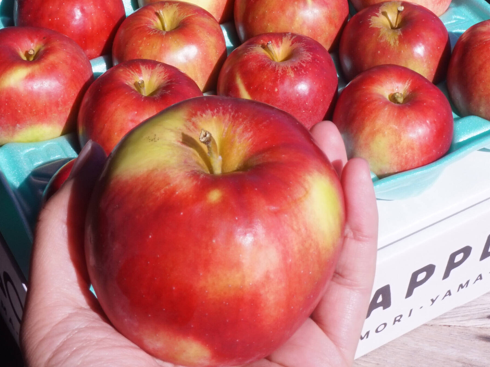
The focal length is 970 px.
Camera-to-apple stem at (211, 151) range?
(1) 18.6 cm (2) 32.5 cm
2
Is the camera more than 25 cm away from the surface at (392, 240)?
(1) No (2) Yes
2
If you measured from the camera, would the surface at (461, 190) or the apple at (215, 231) be closer?
(1) the surface at (461, 190) (2) the apple at (215, 231)
2
Could you check if the surface at (194, 331) is closer to the camera than 16 cm?
(1) No (2) Yes
1
Is the surface at (35, 155) nearer than 30 cm to the camera or not?
(1) Yes (2) No
2
Please compute the straight-line distance between the apple at (215, 231) and the apple stem at (211, 151).
(1) 2.8 cm (2) 1.5 cm
1
